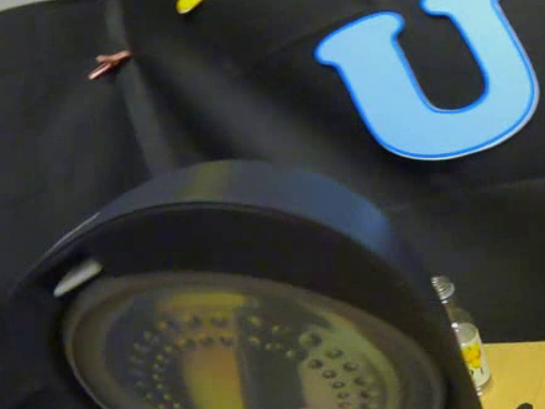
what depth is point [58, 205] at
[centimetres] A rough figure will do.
around 97 centimetres
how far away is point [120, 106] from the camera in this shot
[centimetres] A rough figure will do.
around 85 centimetres
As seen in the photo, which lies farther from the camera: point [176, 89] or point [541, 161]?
point [176, 89]
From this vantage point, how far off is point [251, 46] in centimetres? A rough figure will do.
around 70 centimetres
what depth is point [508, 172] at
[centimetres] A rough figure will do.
around 56 centimetres
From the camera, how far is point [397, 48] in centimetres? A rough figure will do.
around 60 centimetres
